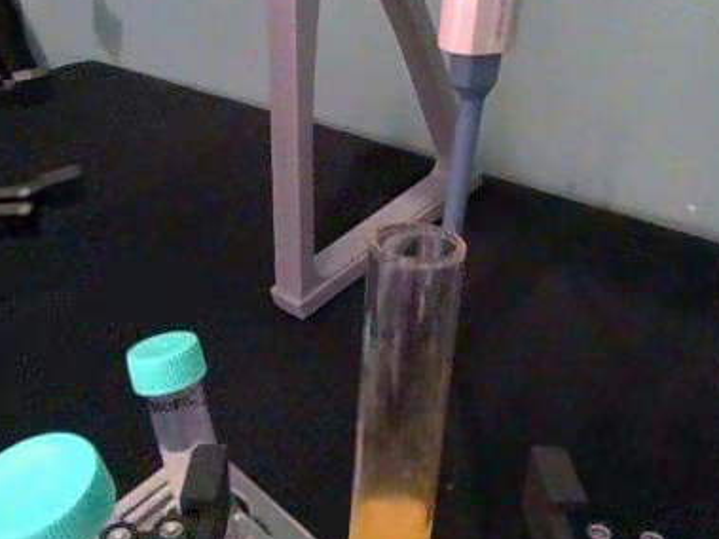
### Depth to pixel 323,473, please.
Roughly 32.8 cm from the viewpoint.

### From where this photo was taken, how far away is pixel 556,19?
Approximately 41.3 cm.

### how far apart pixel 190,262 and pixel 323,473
Roughly 19.8 cm.

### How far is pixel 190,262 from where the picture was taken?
I'd say 47.7 cm.

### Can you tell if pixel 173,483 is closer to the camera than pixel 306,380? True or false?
True.

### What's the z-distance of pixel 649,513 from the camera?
The depth is 29.1 cm.

